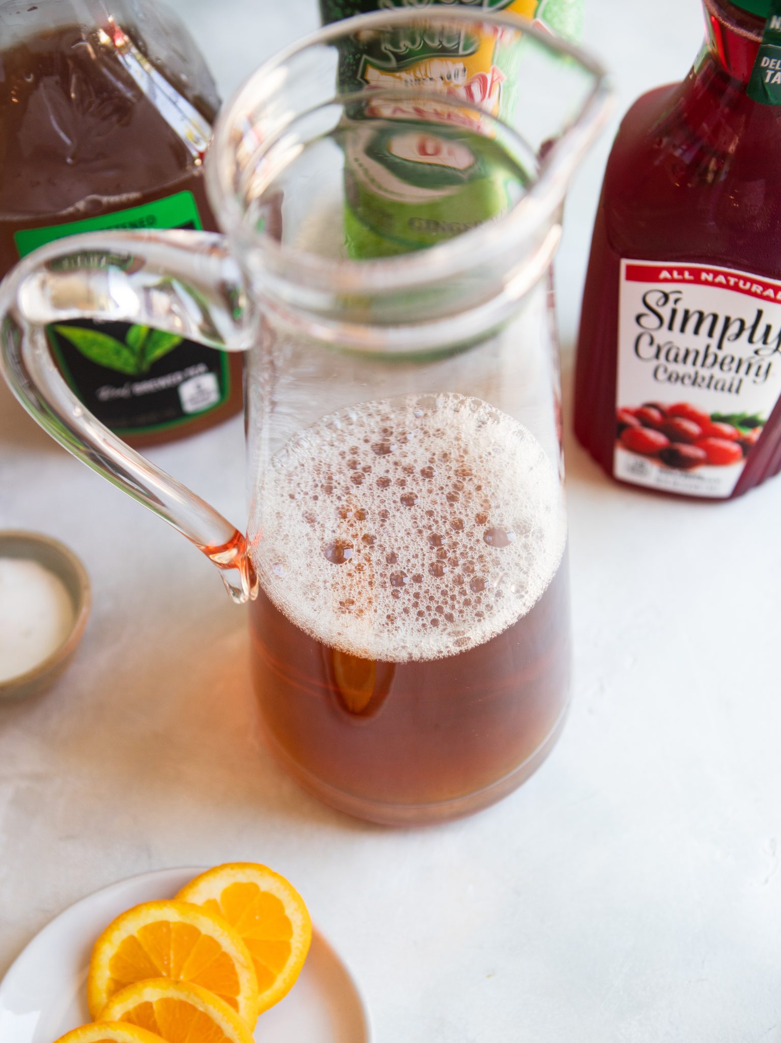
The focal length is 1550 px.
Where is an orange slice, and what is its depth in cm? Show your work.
Location: (172, 955)
Edge pixels: (93, 949), (253, 966)
Span in the image = sqrt((253 - 93)^2 + (966 - 949)^2) = 161 px
Physical span ≈ 6.3 cm
Distance from the camera = focal length * physical span / span in the image = 1550 * 6.3 / 161 = 60.7 cm
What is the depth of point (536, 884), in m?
0.66
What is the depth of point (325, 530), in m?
0.57
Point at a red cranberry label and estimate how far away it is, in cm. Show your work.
Location: (695, 374)
Edge pixels: (680, 492), (707, 265)
Span in the image = sqrt((707 - 680)^2 + (492 - 265)^2) = 229 px
Physical span ≈ 10.3 cm
Distance from the camera = focal length * physical span / span in the image = 1550 * 10.3 / 229 = 69.7 cm
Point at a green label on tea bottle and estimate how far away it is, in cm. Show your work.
Location: (128, 351)
Edge pixels: (101, 215), (158, 430)
Span in the image = sqrt((158 - 101)^2 + (430 - 215)^2) = 222 px
Physical span ≈ 10.6 cm
Distance from the camera = focal length * physical span / span in the image = 1550 * 10.6 / 222 = 74.0 cm
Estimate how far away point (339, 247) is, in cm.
61.5
